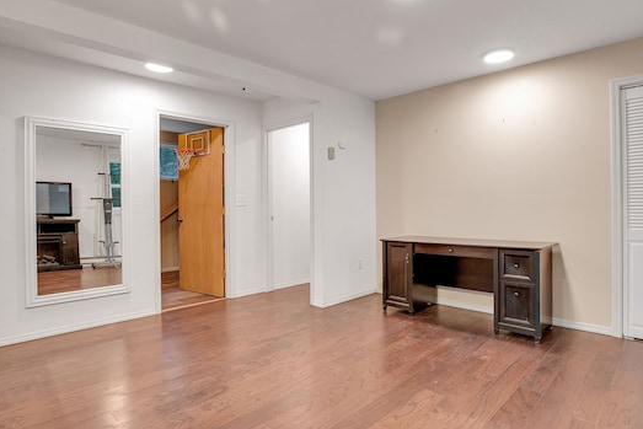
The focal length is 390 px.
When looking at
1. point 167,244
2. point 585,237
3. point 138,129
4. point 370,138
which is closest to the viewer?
point 585,237

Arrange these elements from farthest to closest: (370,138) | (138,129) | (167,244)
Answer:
1. (167,244)
2. (370,138)
3. (138,129)

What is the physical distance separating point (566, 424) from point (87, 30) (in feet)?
11.9

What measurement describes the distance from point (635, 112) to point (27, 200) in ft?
16.4

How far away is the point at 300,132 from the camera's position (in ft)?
18.4

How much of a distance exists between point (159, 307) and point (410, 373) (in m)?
2.72

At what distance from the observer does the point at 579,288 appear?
333cm

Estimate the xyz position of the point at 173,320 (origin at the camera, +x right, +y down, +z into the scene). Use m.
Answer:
(-1.43, 1.02, 3.89)

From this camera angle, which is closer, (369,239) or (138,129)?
(138,129)

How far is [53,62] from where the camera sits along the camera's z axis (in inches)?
134

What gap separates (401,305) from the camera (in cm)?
395

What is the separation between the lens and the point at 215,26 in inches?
109

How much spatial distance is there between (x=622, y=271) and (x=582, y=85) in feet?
5.15

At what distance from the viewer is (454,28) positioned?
2.79 m

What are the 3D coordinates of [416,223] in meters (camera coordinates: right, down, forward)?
(1.08, 0.09, 4.45)

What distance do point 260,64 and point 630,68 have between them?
3058 millimetres

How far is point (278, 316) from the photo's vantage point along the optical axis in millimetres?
3950

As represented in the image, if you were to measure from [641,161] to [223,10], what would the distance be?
3327 millimetres

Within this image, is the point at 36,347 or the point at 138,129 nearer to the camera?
the point at 36,347

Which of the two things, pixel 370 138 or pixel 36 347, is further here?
pixel 370 138

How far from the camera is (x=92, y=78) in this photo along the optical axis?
143 inches

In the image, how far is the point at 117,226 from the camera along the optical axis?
3.86 metres

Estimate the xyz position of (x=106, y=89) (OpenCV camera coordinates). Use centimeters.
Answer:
(-203, -119, 371)
